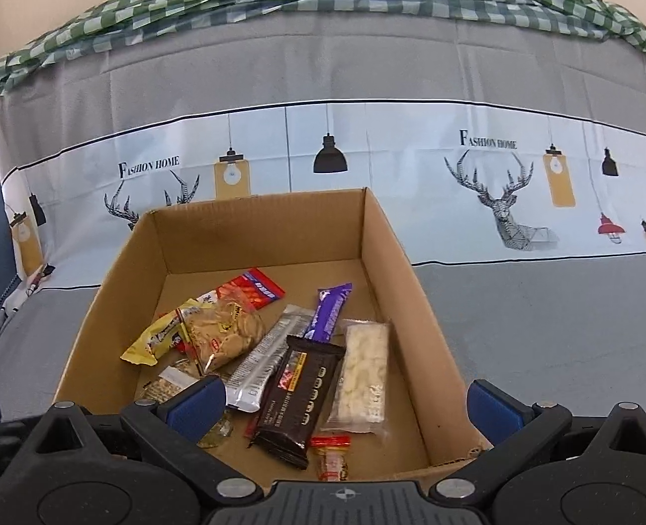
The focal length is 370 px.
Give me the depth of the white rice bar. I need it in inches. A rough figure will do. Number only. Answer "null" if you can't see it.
12
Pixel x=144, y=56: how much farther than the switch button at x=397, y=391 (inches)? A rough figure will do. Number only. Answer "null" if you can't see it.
null
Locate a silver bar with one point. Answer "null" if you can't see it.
x=270, y=363
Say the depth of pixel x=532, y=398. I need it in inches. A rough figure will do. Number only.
13
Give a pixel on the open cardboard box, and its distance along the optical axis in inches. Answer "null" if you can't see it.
x=429, y=333, 10 in
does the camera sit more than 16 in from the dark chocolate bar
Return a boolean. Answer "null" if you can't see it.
False
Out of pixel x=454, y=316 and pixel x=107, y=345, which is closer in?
pixel x=107, y=345
